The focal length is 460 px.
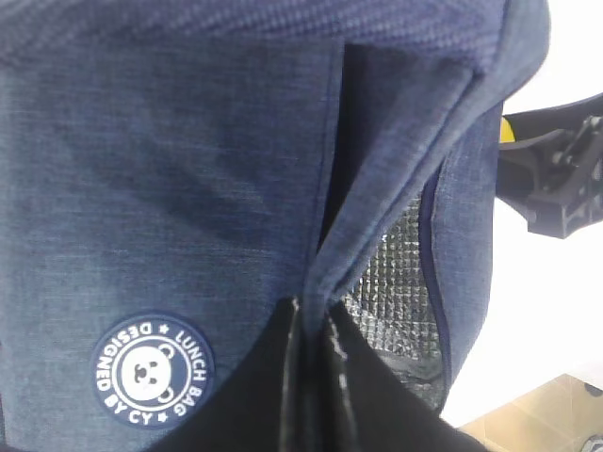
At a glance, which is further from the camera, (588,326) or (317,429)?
(588,326)

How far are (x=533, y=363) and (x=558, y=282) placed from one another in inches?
3.21

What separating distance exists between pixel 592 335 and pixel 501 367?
0.12 meters

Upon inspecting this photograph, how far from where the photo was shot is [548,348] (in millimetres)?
451

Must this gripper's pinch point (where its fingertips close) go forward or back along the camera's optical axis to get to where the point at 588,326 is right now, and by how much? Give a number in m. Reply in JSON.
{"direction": "forward", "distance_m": 0.349}

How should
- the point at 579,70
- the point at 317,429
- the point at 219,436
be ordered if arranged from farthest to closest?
the point at 579,70 → the point at 317,429 → the point at 219,436

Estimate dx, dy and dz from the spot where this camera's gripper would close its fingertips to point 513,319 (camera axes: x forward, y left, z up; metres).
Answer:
(0.309, -0.191, -0.065)

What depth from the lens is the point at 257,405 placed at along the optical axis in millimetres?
72

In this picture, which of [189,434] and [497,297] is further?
[497,297]

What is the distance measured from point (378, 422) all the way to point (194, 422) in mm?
26

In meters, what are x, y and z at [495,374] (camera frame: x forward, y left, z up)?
(0.430, -0.178, -0.151)

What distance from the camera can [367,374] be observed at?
8.2 cm

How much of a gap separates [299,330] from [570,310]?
0.45m

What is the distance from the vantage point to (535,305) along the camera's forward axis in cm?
43.7

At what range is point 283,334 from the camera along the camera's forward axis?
9.5 centimetres

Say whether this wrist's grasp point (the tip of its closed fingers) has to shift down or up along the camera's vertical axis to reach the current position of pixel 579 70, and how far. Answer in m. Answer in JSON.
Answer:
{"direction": "up", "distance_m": 0.157}

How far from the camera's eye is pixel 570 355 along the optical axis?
46.3 centimetres

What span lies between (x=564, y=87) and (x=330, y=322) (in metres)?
0.39

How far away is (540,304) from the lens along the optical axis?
439 mm

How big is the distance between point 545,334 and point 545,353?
1.9 cm

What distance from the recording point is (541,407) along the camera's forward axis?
1.49m

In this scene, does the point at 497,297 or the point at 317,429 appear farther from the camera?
the point at 497,297

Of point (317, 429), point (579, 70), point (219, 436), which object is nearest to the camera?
point (219, 436)

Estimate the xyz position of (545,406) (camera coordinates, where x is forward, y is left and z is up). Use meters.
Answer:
(1.490, -0.775, -0.624)

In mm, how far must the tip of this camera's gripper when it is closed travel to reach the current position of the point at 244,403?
49

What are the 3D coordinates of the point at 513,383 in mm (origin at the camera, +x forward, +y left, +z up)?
(440, -199, -163)

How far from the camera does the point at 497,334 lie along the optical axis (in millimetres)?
424
